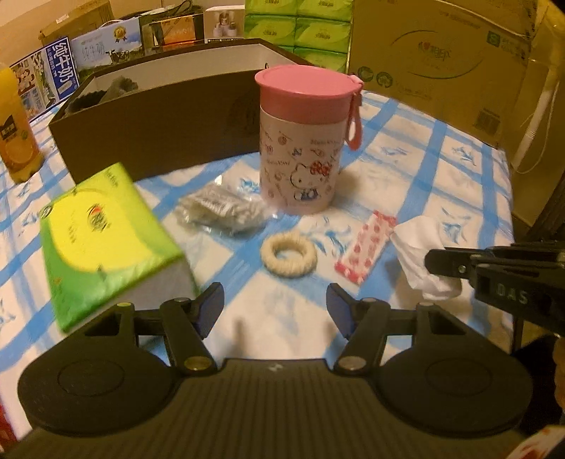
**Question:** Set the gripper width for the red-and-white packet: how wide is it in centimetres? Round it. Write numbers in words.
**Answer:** three centimetres

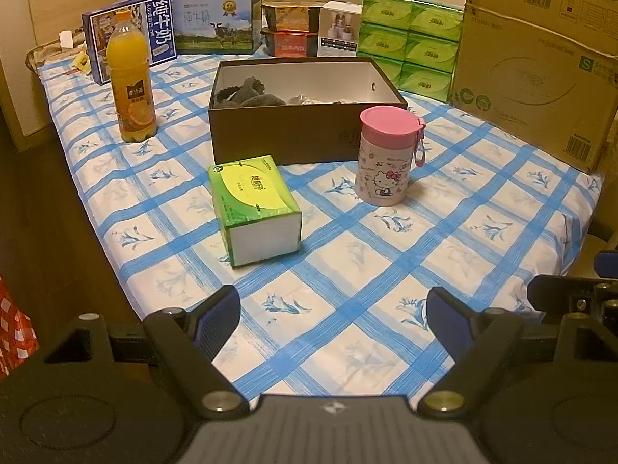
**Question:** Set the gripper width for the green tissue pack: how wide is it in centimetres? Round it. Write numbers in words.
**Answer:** ten centimetres

